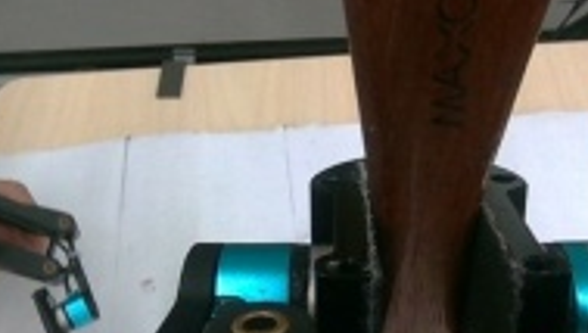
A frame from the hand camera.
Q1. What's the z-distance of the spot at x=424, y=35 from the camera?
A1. 2.6 in from the camera.

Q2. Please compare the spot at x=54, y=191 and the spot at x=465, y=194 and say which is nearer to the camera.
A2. That's the spot at x=465, y=194.

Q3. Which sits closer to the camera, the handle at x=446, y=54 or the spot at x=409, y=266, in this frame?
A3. The handle at x=446, y=54 sits closer.

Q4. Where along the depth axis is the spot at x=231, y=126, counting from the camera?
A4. Maybe 22.5 in.

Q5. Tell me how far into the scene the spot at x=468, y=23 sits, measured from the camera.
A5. 2.5 in from the camera.

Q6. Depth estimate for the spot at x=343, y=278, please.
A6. Estimated at 3.1 in.

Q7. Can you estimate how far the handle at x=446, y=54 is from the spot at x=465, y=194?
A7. Estimated: 0.9 in.

